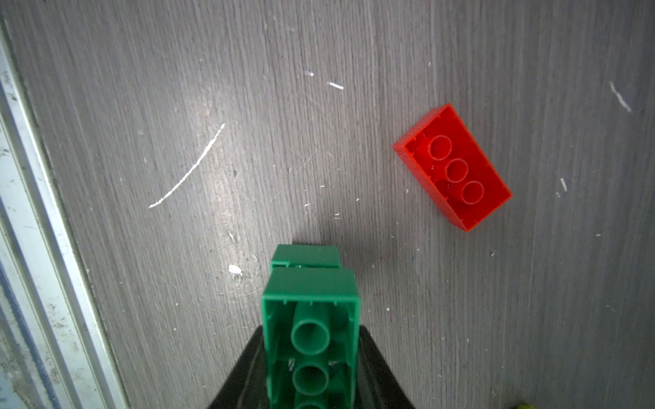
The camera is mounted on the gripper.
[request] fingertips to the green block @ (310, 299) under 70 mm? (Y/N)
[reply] Y
